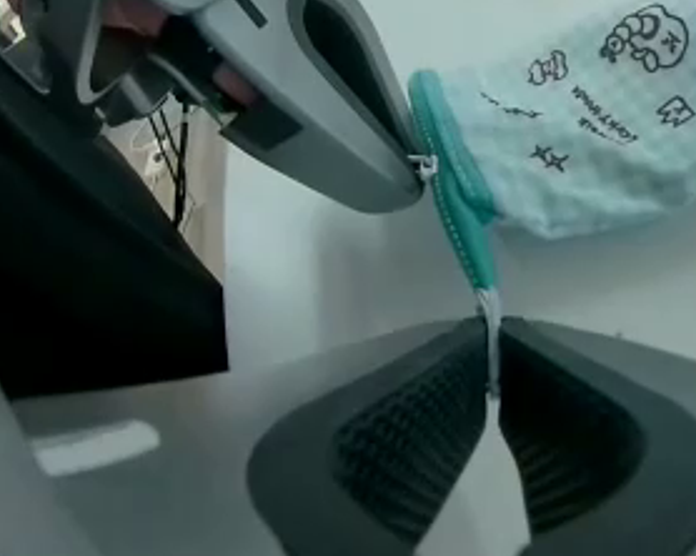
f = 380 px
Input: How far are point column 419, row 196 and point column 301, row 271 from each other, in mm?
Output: 90 mm
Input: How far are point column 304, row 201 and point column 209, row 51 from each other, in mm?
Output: 133 mm
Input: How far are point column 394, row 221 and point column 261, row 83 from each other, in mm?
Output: 116 mm
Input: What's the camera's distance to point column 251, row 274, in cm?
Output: 22.8 cm
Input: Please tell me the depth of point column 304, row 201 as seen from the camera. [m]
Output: 0.233 m
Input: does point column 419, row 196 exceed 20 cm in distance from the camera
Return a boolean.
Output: False
